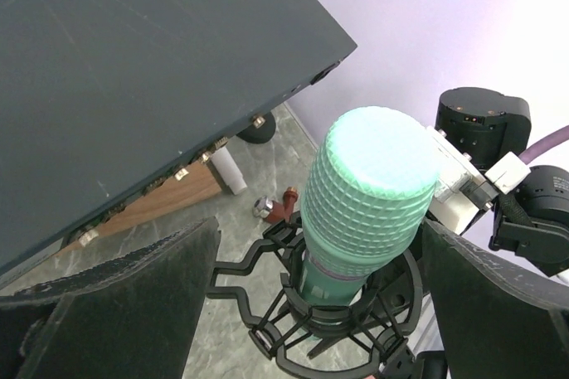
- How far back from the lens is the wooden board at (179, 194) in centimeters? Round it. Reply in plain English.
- Roughly 53 cm from the viewpoint.
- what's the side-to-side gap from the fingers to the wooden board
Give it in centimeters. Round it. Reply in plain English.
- It's 23 cm to the left.
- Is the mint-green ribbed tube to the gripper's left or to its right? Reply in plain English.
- For the mint-green ribbed tube, it's right.
